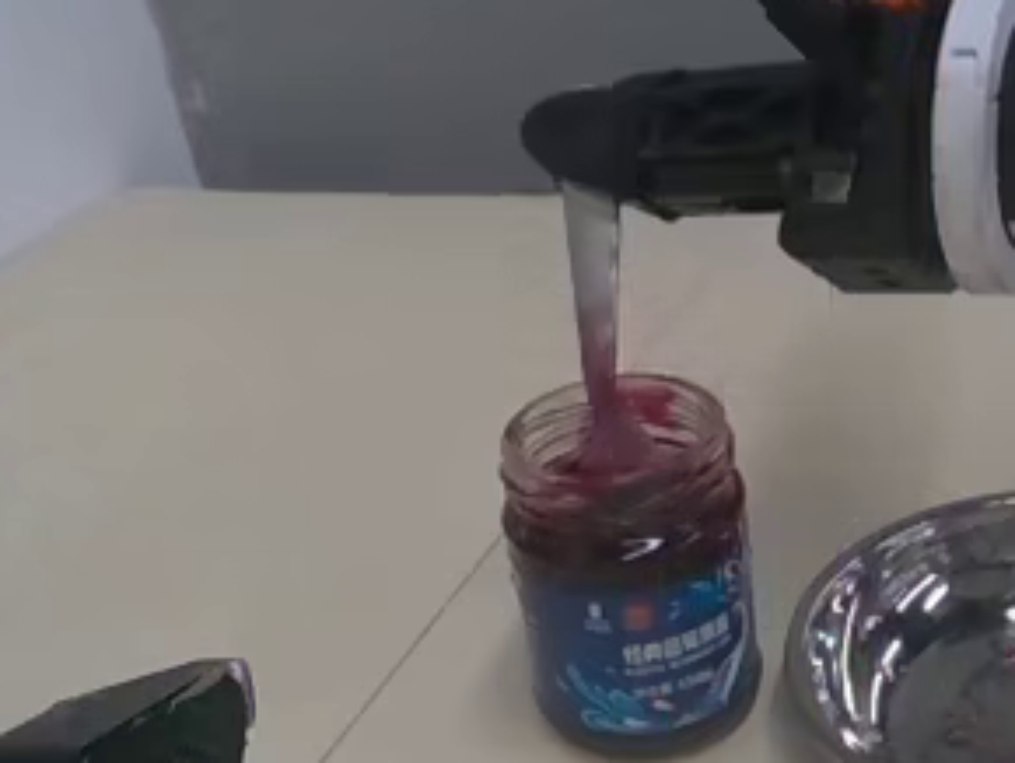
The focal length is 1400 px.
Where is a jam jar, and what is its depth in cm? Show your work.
Pixel: (631, 558)
Opposite edges: (516, 577), (746, 554)
Size in pixels = √((746 − 516)² + (577 − 554)²) = 231 px
True size ≈ 5.3 cm
Depth = focal length × true size ÷ size in pixels = 1400 × 5.3 ÷ 231 = 32.1 cm
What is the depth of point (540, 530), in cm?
30.5
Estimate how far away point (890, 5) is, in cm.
26.0
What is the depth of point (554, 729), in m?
0.353
